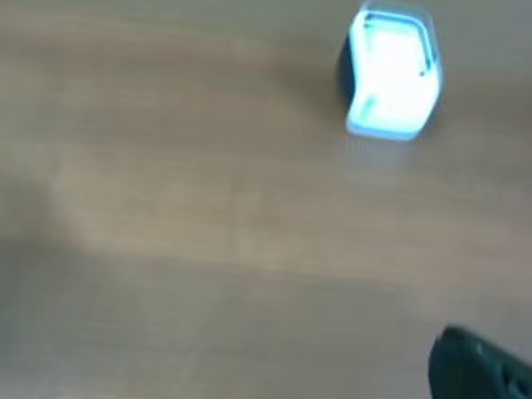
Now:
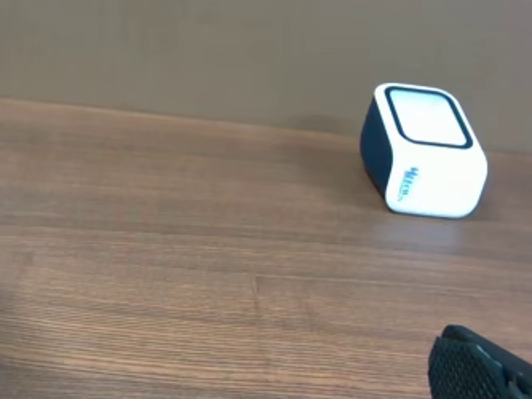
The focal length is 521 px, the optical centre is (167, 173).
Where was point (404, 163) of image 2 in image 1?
[366, 92]
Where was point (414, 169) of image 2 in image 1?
[374, 98]
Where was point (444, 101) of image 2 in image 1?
[415, 29]
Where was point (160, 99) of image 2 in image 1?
[163, 15]
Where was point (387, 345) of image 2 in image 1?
[326, 235]
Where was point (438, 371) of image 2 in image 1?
on the gripper
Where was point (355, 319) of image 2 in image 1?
[306, 216]
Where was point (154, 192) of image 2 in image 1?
[156, 106]
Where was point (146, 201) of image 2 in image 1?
[149, 114]
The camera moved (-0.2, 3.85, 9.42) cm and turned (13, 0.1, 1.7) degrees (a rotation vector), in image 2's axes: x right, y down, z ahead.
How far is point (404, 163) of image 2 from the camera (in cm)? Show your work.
In image 1: (366, 92)
Lens distortion: small
Without the rotation = (366, 92) rotated by (-13, -0.1, -1.7) degrees = (362, 205)
Parallax in x = 362 - 404 = -42 px
Pixels from centre = 362 - 167 = 195 px
Depth = (focal length × move right - pixels from centre × move ahead) / parallax = (521 × (-0.2) - 195 × 9.42) / (-42) = (-104.2 - 1836.9) / (-42) = -1941.1 / (-42) = 46.2 cm
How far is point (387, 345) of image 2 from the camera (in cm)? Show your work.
In image 1: (326, 235)
Lens distortion: small
Without the rotation = (326, 235) rotated by (-13, -0.1, -1.7) degrees = (337, 355)
Parallax in x = 337 - 387 = -50 px
Pixels from centre = 337 - 167 = 170 px
Depth = (focal length × move right - pixels from centre × move ahead) / parallax = (521 × (-0.2) - 170 × 9.42) / (-50) = (-104.2 - 1601.4) / (-50) = -1705.6 / (-50) = 34.1 cm
